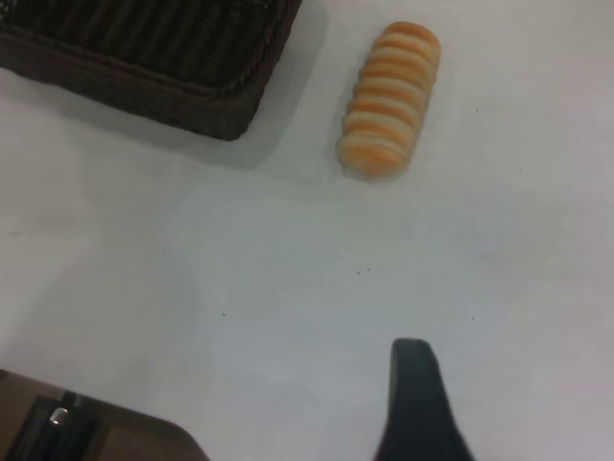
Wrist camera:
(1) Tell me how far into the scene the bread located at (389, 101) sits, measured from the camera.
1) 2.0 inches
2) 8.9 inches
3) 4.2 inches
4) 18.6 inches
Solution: 4) 18.6 inches
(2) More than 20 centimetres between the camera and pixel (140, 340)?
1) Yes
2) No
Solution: 1) Yes
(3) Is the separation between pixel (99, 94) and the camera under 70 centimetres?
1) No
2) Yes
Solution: 2) Yes
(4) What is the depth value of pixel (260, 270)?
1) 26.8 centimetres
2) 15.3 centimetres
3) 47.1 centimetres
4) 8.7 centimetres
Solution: 3) 47.1 centimetres
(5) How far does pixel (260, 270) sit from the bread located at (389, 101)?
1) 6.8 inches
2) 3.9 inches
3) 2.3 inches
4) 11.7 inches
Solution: 1) 6.8 inches
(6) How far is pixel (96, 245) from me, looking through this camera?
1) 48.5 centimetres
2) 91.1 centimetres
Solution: 1) 48.5 centimetres
